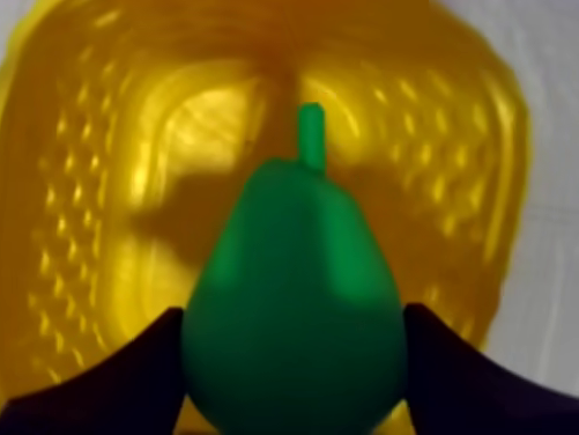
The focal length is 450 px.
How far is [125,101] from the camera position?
18.8 cm

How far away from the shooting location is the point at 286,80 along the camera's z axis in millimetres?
210

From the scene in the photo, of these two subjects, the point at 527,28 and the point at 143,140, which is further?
the point at 527,28

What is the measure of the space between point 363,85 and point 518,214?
0.415 feet

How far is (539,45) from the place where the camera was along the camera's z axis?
0.760ft

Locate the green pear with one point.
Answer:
(292,295)

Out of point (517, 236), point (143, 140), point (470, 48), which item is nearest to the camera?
point (143, 140)

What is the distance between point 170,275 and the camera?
220 millimetres

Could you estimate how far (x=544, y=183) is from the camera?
247 mm

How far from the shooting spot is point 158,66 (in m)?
0.189

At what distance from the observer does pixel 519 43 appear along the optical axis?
23.0cm

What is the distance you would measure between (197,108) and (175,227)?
0.059 metres

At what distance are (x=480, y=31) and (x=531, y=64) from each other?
0.040 metres

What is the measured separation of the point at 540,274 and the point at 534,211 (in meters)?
0.044

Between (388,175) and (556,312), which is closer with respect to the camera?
(388,175)

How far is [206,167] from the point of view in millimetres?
216

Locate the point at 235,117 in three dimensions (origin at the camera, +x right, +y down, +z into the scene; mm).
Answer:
(-26, -48, 213)

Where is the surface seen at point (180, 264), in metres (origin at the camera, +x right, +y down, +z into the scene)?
(-0.055, 0.023, 0.221)
